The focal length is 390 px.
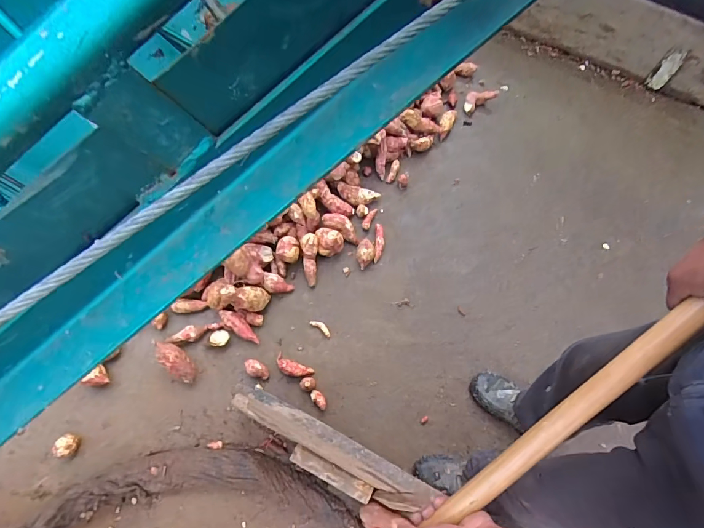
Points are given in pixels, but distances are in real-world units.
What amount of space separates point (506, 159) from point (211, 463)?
5.060ft

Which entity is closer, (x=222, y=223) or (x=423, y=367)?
(x=222, y=223)

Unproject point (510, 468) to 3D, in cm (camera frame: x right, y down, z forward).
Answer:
(19.8, 25.6, 46.6)

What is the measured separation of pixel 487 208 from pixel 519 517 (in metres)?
1.09

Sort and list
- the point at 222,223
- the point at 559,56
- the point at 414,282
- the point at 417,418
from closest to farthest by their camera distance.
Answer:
the point at 222,223, the point at 417,418, the point at 414,282, the point at 559,56

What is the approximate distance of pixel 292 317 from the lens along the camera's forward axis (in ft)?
4.40

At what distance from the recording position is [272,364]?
49.78 inches

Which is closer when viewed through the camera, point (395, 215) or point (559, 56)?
point (395, 215)

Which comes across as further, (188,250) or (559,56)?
(559,56)

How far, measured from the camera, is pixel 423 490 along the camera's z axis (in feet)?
2.65

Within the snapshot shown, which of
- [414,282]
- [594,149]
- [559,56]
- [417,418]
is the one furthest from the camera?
[559,56]

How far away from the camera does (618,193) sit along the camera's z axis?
62.69 inches

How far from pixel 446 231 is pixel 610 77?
4.052 ft

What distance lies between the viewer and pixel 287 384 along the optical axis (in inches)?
48.07

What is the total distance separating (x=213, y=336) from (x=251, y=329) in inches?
4.64

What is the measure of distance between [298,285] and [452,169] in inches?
31.93

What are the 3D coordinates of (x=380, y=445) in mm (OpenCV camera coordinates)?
(88, 550, 1151)

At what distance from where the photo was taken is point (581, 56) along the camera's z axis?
191.4 centimetres

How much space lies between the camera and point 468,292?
140.6 cm

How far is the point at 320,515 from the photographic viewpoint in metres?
1.04

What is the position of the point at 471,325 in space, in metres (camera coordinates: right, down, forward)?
(0.412, 0.214, 1.313)

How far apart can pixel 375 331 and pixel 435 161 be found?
763 mm

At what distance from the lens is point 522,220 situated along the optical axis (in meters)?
1.54
